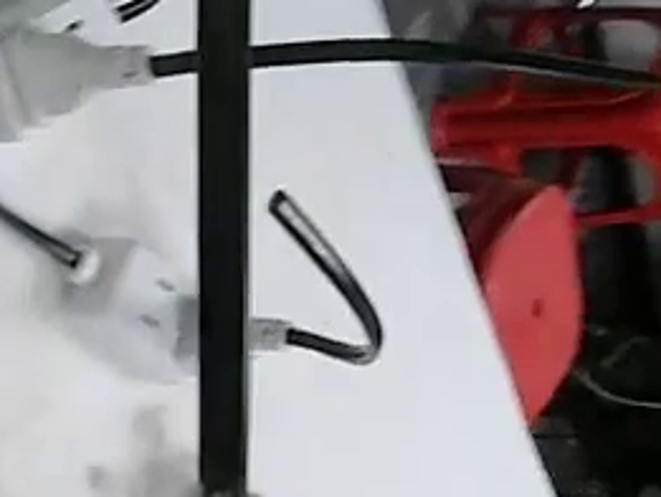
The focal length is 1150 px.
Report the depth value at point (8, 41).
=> I'd say 0.299 metres.
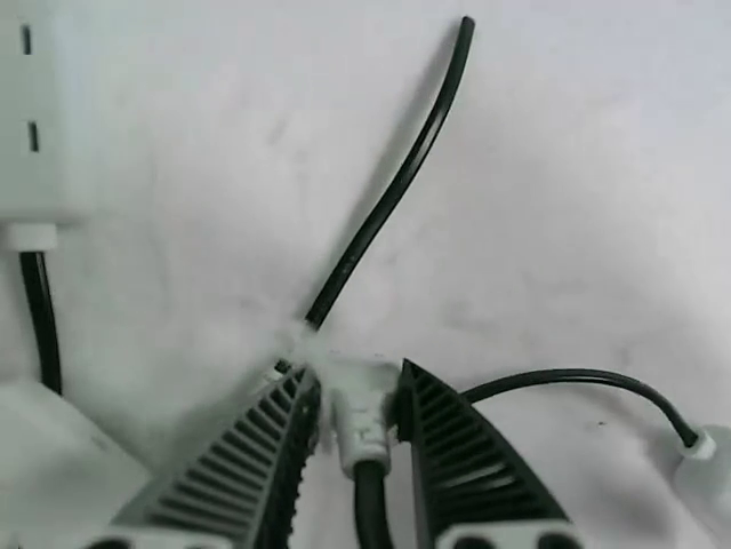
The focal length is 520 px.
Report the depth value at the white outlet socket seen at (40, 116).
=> I'd say 0.131 metres.
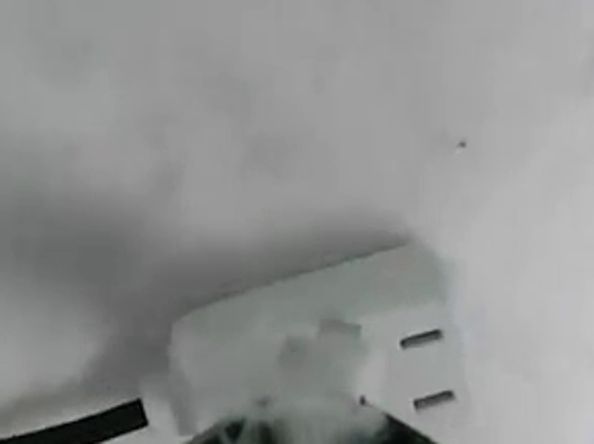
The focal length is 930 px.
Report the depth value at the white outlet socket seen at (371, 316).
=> I'd say 0.168 metres.
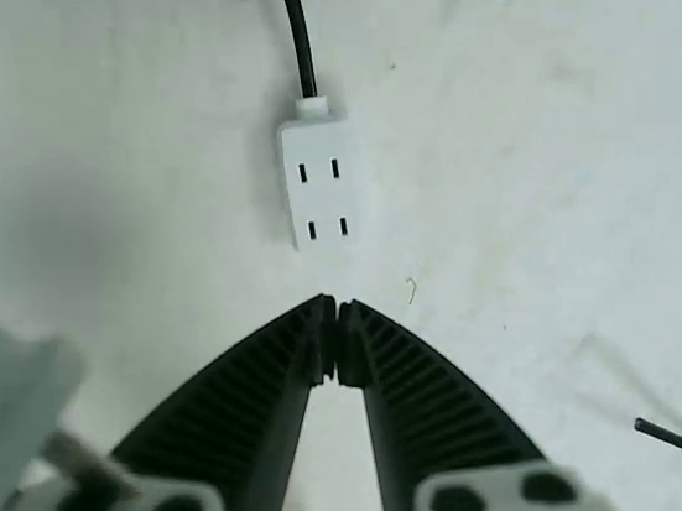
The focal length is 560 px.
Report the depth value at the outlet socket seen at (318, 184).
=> I'd say 0.235 metres.
